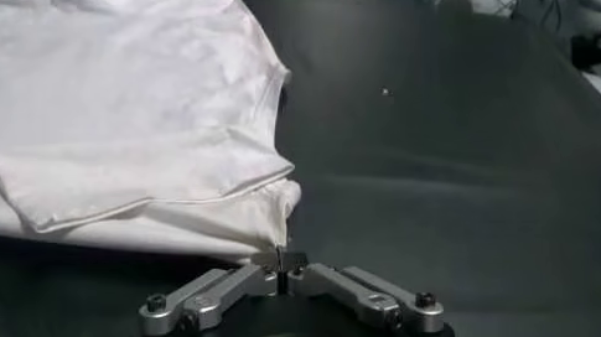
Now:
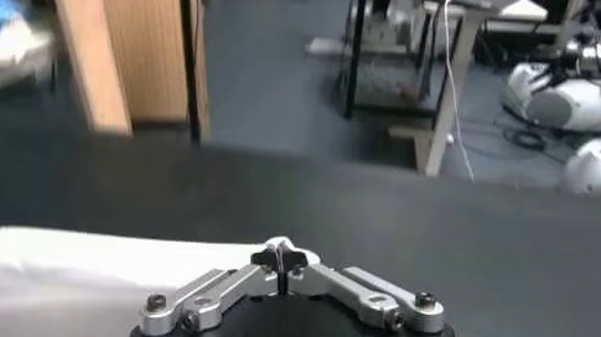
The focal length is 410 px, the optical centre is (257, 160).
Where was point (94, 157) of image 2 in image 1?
out of view
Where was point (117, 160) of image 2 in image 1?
out of view
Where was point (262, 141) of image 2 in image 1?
hidden
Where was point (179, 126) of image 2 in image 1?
hidden
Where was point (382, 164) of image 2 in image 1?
hidden
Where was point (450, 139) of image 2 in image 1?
hidden
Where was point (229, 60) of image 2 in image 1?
out of view
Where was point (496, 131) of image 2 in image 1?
hidden
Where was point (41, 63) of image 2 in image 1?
out of view
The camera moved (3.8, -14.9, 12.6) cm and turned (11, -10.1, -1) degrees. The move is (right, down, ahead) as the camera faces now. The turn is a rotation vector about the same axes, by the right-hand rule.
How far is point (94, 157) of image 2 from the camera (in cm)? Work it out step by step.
In image 1: out of view, so can't triangulate
Depth ~ 52.8 cm
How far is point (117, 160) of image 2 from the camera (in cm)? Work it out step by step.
In image 1: out of view, so can't triangulate
Depth ~ 52.5 cm
